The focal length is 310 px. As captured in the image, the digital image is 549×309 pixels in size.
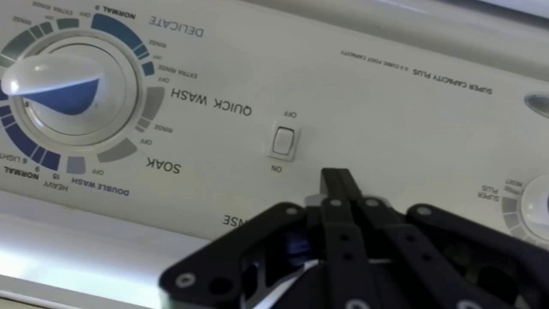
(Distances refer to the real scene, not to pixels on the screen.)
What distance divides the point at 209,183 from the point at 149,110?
5.5cm

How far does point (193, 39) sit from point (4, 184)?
135 millimetres

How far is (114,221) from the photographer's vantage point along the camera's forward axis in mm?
176

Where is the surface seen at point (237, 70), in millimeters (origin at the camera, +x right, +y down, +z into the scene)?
(-23, -51, 188)

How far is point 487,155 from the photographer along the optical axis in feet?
0.626

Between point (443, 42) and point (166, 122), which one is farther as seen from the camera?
point (443, 42)

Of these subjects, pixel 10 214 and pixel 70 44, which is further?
pixel 70 44

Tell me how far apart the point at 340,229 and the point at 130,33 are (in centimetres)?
16.6

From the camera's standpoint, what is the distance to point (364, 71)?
194mm

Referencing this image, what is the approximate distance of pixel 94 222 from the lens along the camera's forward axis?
0.558 ft

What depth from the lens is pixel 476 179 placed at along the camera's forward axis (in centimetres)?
18.8

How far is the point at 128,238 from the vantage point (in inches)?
6.51

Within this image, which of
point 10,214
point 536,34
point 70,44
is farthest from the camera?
point 536,34

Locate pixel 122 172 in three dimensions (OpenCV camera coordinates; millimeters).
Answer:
(-88, 10, 179)

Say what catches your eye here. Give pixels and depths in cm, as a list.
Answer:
- switch (284, 141): 18.4 cm

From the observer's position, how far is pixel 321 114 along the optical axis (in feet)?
0.617

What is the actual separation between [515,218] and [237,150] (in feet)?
0.548

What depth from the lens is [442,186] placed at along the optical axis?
186 millimetres
